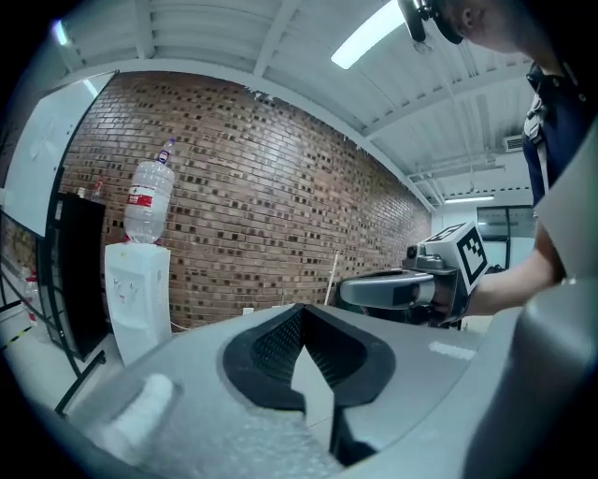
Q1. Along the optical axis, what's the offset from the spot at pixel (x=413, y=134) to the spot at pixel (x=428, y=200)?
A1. 1.58 m

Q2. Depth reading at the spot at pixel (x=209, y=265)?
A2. 0.91 m

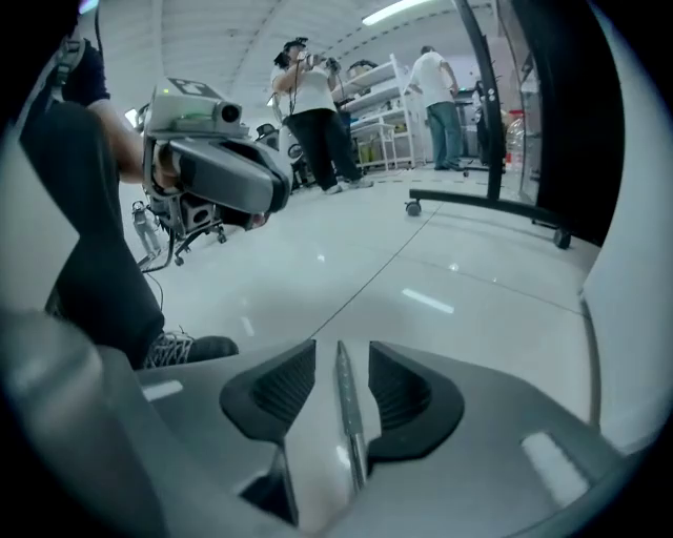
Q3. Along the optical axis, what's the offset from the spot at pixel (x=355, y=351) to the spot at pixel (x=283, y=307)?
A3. 0.10 m

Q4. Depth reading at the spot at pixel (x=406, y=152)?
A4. 2.51 m

